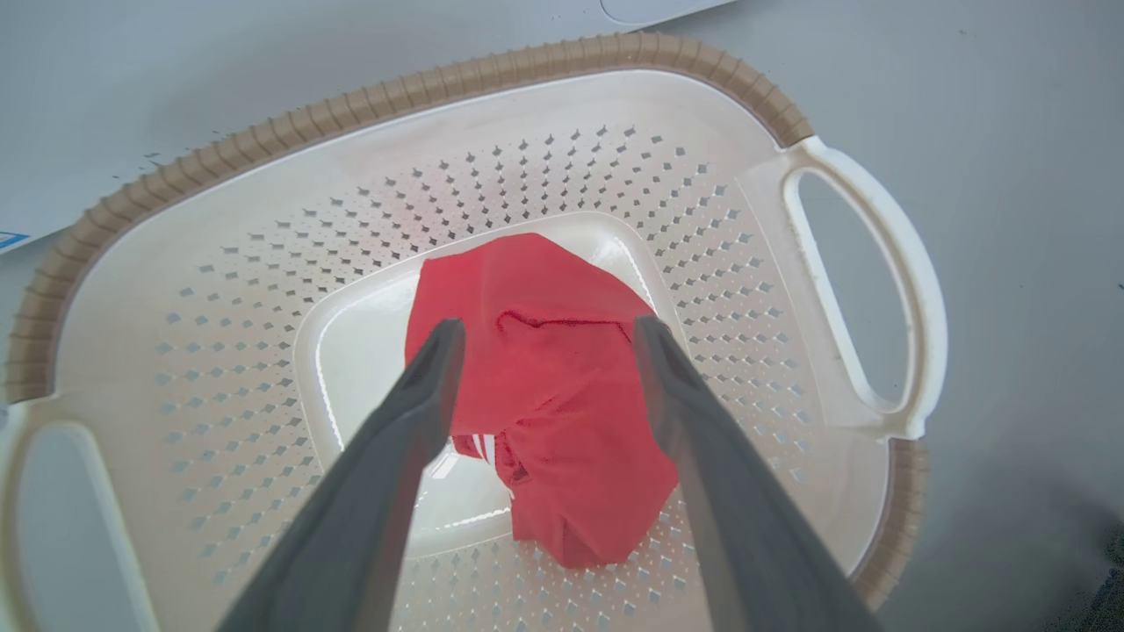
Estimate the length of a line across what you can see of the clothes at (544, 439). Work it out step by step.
Real span ≈ 18.1 cm
Edges: (514, 235), (563, 565)
Span in the image = √((563 - 514)² + (565 - 235)²) = 334 px
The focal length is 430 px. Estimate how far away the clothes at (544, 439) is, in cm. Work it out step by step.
Distance from the camera = focal length × real span / span in the image = 430 × 18.1 / 334 = 23.3 cm
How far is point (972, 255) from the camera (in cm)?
33.1
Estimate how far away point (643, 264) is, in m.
0.315
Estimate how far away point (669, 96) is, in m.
0.183
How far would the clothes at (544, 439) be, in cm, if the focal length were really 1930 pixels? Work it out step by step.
Distance from the camera = focal length × real span / span in the image = 1930 × 18.1 / 334 = 104.6 cm
